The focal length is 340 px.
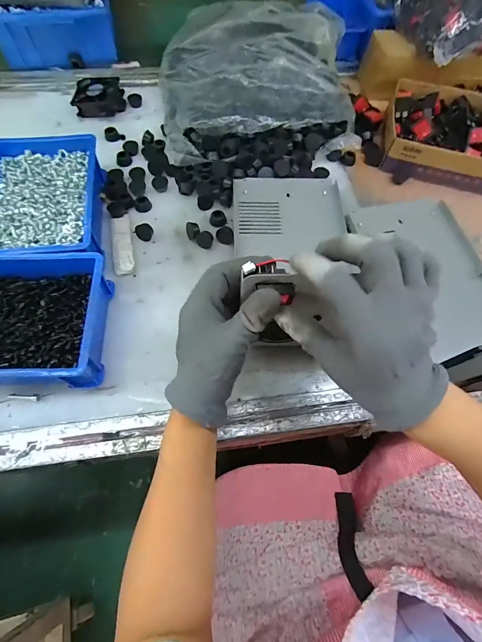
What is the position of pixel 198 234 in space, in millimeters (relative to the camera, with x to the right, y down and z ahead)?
(-59, -121, 469)

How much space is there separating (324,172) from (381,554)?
52.9 cm

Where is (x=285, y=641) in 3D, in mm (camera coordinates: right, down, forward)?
(45, 324, 340)

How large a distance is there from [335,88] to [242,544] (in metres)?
0.688

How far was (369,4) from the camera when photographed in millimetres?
592

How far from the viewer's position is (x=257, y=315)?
0.257 m

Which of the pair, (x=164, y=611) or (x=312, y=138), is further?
(x=312, y=138)

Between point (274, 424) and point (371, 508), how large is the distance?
0.233 meters

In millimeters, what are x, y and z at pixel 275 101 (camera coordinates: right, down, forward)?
(53, -340, 521)

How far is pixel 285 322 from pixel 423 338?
3.73 inches

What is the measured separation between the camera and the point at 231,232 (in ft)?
1.529

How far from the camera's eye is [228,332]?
25.8cm

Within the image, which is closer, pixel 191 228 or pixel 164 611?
pixel 164 611

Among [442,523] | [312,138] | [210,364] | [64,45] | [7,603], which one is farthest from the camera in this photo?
[7,603]

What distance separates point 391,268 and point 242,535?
0.404 metres

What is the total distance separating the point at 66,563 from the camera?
987mm

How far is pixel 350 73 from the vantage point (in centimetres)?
66.3

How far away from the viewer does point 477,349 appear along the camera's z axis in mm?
323

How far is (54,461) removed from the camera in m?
0.358

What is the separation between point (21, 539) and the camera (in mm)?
987

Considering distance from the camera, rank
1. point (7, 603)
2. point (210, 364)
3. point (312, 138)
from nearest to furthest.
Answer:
point (210, 364)
point (312, 138)
point (7, 603)

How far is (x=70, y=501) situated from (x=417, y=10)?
56.24 inches

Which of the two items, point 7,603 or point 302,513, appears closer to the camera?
point 302,513
